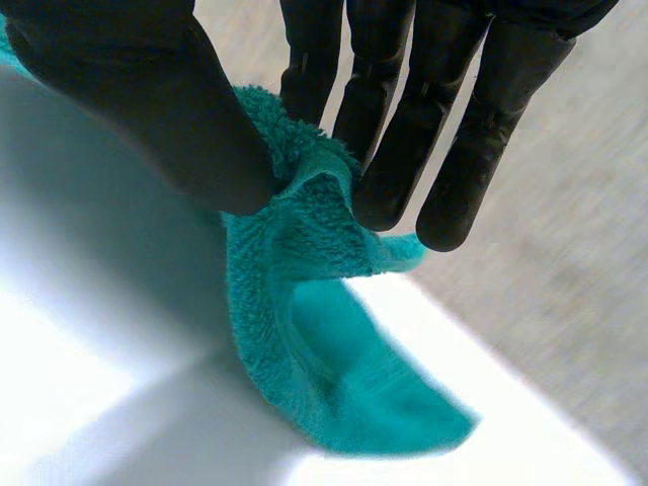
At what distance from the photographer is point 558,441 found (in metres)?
0.502

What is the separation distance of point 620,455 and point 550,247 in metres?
0.306

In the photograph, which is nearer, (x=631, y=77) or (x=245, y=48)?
(x=631, y=77)

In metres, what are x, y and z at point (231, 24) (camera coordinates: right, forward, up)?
(-0.168, 0.748, 0.406)

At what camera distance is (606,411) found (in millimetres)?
556

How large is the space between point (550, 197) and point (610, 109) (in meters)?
0.131

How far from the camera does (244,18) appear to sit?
2.411ft

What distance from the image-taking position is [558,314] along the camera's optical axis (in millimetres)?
569

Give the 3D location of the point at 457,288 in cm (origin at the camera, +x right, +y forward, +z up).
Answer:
(21.5, 62.6, -7.6)

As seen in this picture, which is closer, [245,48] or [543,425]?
[543,425]

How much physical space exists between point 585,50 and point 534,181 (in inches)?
7.04

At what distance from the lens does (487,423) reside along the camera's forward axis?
428 mm

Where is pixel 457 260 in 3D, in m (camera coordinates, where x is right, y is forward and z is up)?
(0.213, 0.621, -0.033)

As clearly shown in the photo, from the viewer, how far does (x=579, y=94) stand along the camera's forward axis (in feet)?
1.735

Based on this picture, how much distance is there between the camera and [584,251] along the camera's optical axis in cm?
54.7

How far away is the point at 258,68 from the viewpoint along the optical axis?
28.88 inches

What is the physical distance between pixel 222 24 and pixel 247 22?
5.8cm

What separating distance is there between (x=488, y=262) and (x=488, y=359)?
14.5cm

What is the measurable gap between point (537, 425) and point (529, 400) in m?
0.061

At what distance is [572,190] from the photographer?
544 millimetres
